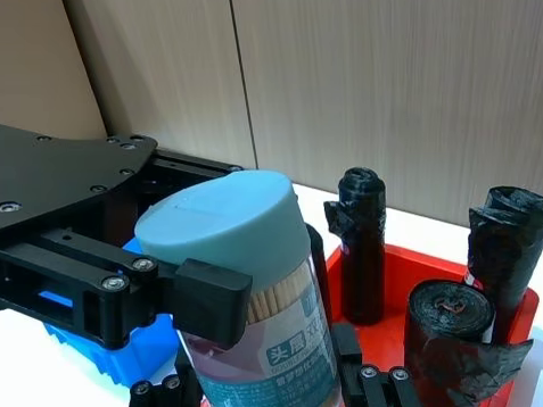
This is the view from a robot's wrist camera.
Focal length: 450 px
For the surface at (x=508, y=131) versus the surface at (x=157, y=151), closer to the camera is the surface at (x=157, y=151).
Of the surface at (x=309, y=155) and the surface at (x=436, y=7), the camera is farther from the surface at (x=309, y=155).
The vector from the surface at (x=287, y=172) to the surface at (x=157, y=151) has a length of 0.54 m.
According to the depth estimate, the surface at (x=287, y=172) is 0.73 m from the camera.
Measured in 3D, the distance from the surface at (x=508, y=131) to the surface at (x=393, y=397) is 0.44 m.
